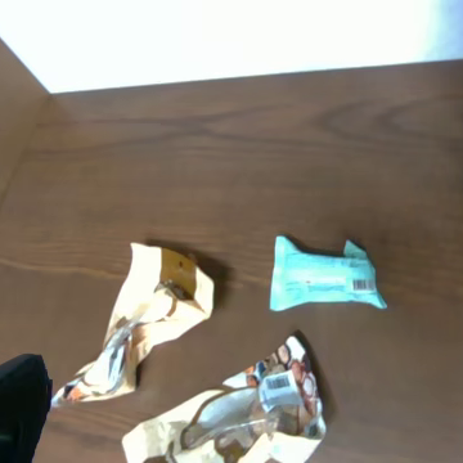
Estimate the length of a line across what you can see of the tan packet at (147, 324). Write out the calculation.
Physical size ≈ 17.7 cm
Endpoints: (111, 397), (182, 256)
Size in the image = √((182 - 111)² + (397 - 256)²) = 158 px
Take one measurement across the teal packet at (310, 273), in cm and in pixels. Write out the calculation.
Physical size ≈ 11.1 cm
Endpoints: (273, 273), (374, 273)
Size in the image = 374 - 273 = 101 px
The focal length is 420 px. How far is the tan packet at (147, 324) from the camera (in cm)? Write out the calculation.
Distance = focal length · physical size / size in the image = 420 · 17.7 / 158 = 47.1 cm
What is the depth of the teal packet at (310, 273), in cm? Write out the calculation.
Distance = focal length · physical size / size in the image = 420 · 11.1 / 101 = 46.2 cm
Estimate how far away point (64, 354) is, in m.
0.538
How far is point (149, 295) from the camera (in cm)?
49.7
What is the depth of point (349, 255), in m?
0.459
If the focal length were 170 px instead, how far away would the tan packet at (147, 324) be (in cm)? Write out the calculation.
Distance = focal length · physical size / size in the image = 170 · 17.7 / 158 = 19.0 cm
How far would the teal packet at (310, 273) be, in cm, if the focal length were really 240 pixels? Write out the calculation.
Distance = focal length · physical size / size in the image = 240 · 11.1 / 101 = 26.4 cm
